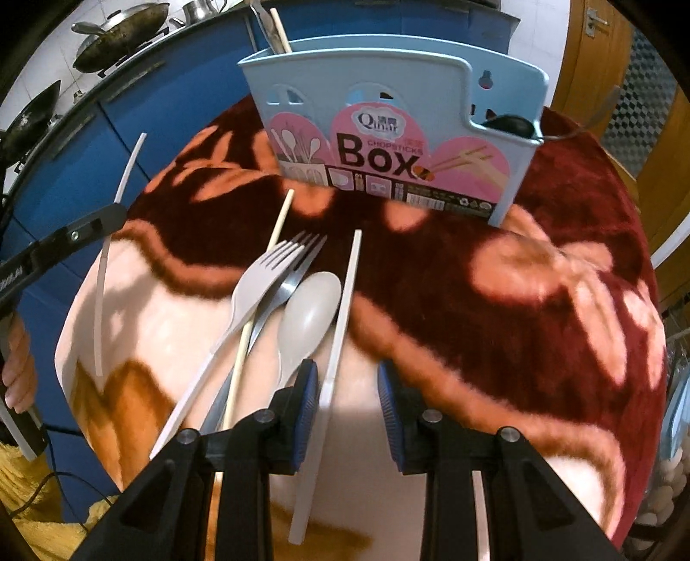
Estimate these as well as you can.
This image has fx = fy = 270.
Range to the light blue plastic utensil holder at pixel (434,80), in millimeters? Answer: I'd say 88 mm.
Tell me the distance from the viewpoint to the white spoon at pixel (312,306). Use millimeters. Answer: 135 mm, roughly.
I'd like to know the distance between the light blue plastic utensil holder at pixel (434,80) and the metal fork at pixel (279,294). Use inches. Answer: Best guess: 5.5 in.
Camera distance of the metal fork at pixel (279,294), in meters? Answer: Roughly 0.143 m from the viewpoint.
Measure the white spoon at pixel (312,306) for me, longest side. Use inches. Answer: Maybe 2.3 in.
